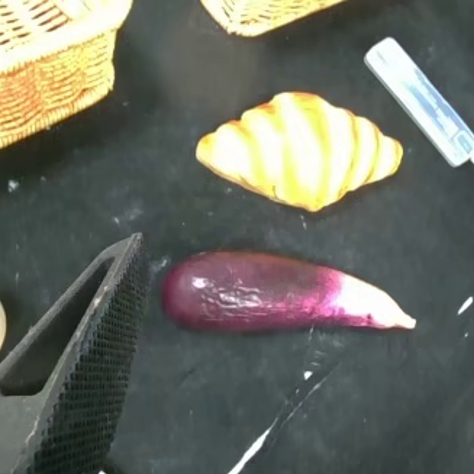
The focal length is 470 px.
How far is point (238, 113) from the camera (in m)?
0.331
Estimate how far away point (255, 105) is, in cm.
34.0
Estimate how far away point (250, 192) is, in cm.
31.6
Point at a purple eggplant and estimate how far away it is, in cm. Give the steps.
Position in the image: (280, 294)
Edges: (289, 258), (289, 328)
Span in pixels = 328 - 258 = 70 px
Actual span ≈ 4.0 cm
Distance = focal length · actual span / span in pixels = 470 · 4.0 / 70 = 26.9 cm
